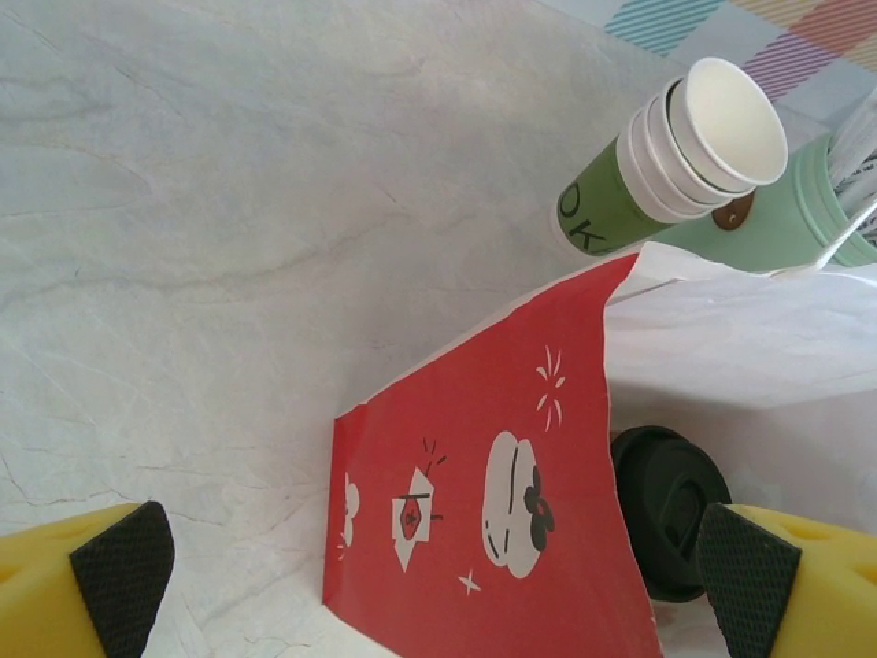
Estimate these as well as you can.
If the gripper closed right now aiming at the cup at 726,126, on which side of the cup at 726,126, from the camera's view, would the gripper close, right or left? left
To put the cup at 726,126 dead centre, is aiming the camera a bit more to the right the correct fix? yes
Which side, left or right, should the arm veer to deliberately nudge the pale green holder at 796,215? right
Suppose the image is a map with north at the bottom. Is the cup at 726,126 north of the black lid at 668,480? no
